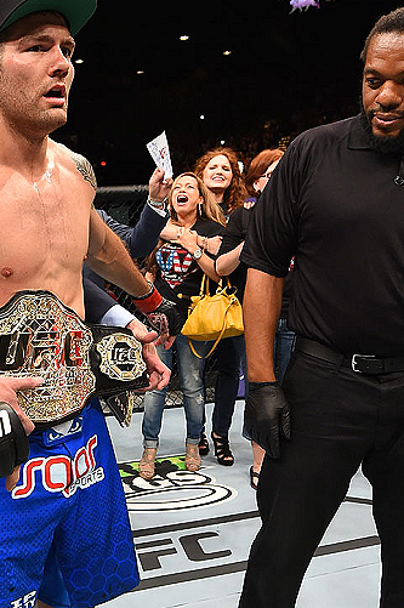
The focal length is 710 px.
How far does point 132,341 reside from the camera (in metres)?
1.41

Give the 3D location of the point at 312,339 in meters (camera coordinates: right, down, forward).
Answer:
(0.26, 0.09, 1.74)

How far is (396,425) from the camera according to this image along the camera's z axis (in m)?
1.67

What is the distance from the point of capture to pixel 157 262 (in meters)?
3.94

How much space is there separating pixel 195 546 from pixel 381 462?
1526mm

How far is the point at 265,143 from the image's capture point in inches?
510

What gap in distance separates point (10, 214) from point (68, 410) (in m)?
0.37

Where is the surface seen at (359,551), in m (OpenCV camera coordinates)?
(0.67, 1.05, 2.96)

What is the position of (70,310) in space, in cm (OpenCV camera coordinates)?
(-25, 1, 134)

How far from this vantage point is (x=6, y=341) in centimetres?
122

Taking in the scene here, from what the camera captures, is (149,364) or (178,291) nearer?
(149,364)

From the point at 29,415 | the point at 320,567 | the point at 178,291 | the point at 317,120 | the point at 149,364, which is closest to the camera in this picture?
the point at 29,415

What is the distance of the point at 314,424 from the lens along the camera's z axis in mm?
1688

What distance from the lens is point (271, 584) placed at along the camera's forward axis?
1690mm

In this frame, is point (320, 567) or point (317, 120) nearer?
point (320, 567)

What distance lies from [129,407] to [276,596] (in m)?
0.61

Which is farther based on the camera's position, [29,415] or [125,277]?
[125,277]

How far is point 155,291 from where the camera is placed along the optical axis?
1.82 m

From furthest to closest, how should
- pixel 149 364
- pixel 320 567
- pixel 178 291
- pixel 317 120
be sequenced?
1. pixel 317 120
2. pixel 178 291
3. pixel 320 567
4. pixel 149 364

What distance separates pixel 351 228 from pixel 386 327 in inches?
9.1

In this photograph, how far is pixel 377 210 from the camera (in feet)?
5.35

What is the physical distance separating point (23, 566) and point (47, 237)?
0.61 meters

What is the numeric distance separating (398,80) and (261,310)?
0.57m
